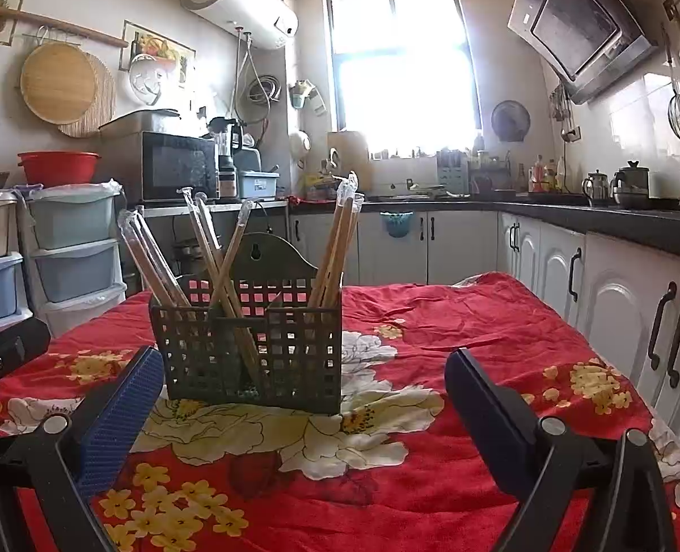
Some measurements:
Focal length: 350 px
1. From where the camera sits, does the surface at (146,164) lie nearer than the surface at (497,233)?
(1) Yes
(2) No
(1)
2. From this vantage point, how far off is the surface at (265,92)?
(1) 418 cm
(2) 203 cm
(2)
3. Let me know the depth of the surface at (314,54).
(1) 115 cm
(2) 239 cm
(2)
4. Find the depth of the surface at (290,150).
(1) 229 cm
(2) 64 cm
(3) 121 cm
(1)
